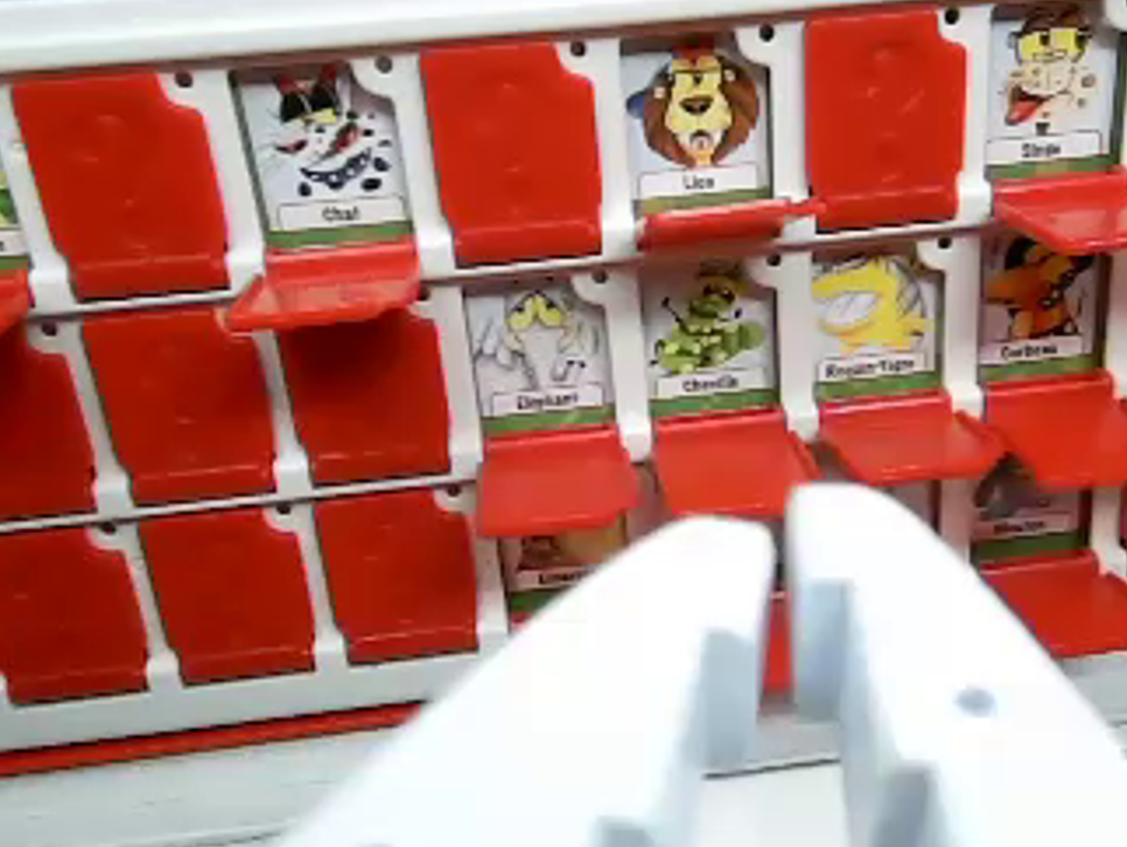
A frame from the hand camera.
Q1. Camera distance of the lion card @ (694, 99) (centimeters)? Roughly is fine. Write numbers in words.
A1. twenty-one centimetres

Q2. Would the lion card @ (694, 99) make it through a 1 centimetre-wide passage? Answer yes or no.
A2. no

